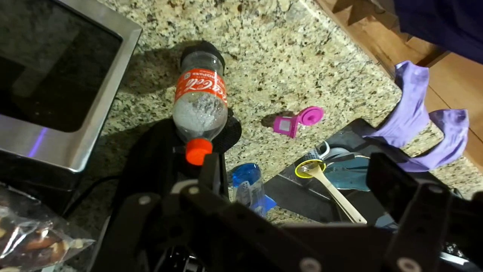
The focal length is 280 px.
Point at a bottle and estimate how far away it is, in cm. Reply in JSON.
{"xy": [200, 108], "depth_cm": 33.9}
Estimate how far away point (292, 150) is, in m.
0.68
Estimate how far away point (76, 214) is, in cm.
59.8
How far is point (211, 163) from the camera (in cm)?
14.1
